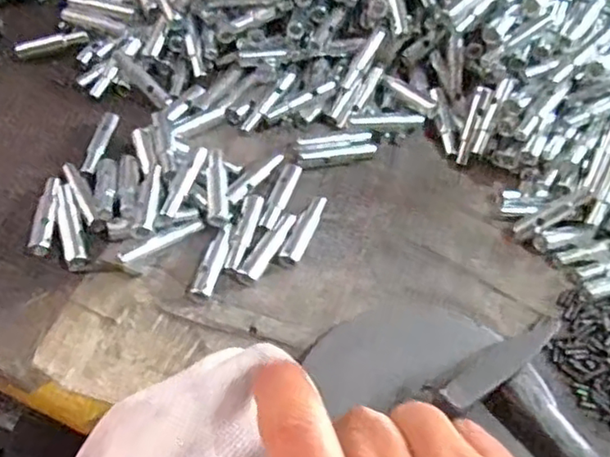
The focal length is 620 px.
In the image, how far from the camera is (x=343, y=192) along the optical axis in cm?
38.7

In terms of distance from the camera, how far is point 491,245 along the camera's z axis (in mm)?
374

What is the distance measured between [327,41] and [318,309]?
7.61 inches

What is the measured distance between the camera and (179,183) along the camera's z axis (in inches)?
14.10

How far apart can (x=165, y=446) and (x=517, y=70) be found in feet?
1.027

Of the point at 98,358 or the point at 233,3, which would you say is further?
the point at 233,3

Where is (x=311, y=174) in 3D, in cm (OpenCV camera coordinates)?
(0.4, -3.4, 39.2)

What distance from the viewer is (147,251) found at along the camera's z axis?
0.344 meters

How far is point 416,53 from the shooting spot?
42.7cm

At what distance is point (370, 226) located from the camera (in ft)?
1.228

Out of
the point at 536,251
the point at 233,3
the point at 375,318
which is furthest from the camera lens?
the point at 233,3

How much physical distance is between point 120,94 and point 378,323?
9.20 inches

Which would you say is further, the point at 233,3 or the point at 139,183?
the point at 233,3

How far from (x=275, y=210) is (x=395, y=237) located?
0.240 ft

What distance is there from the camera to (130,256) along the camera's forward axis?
337 mm

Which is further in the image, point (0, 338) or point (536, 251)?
point (536, 251)

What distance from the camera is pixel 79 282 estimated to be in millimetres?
332

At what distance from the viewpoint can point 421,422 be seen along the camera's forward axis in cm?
20.9

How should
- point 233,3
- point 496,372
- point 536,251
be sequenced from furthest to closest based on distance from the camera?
point 233,3
point 536,251
point 496,372

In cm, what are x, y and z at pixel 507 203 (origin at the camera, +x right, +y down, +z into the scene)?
(12.5, -1.6, 38.7)

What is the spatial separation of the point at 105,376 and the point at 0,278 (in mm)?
89

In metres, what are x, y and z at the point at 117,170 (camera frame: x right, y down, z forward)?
(-0.112, -0.035, 0.373)

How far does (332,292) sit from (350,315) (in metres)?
0.017
